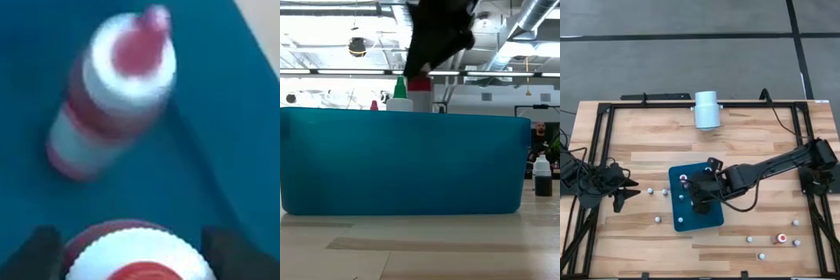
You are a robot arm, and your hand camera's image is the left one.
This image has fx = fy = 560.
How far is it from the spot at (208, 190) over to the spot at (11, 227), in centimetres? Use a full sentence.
The 3D distance between the spot at (208, 190) and the spot at (11, 227) comes to 9.5 cm.

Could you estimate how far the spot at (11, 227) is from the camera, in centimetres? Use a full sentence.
Seen from the camera, the spot at (11, 227) lies at a depth of 24.3 cm.

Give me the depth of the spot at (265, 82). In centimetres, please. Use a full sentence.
The camera is separated from the spot at (265, 82) by 22.8 cm.

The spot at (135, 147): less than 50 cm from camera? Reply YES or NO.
YES.

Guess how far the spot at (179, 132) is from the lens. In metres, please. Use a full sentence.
The distance between the lens and the spot at (179, 132) is 0.278 m.

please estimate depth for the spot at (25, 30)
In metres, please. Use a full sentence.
The spot at (25, 30) appears at a camera distance of 0.246 m.

